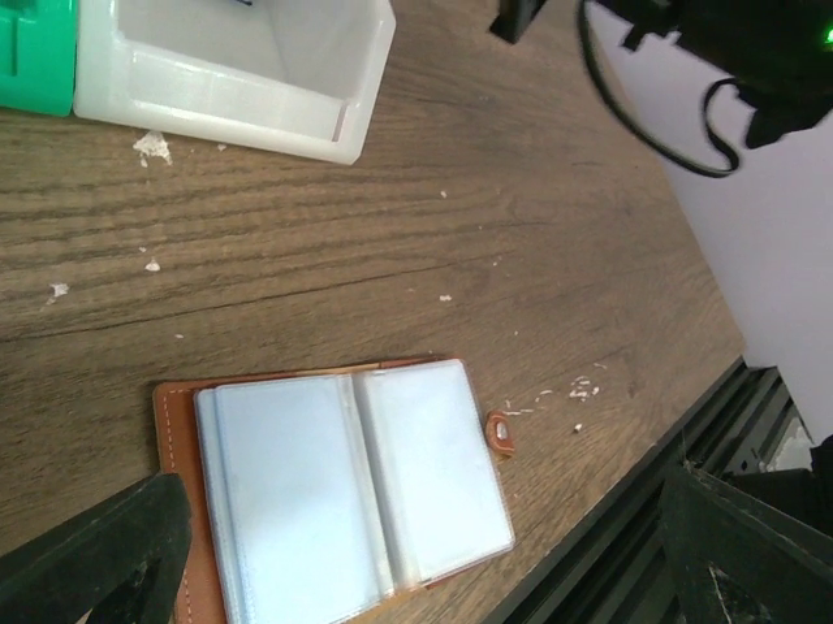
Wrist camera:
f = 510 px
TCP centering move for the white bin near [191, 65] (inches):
3.5 to the left; 3.0 up
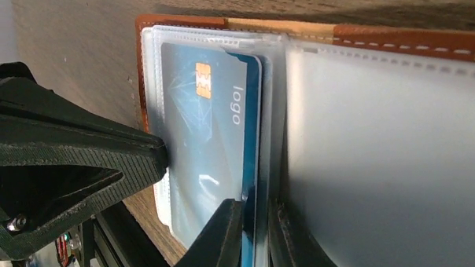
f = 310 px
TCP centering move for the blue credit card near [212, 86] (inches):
0.6 to the left; 1.4 up
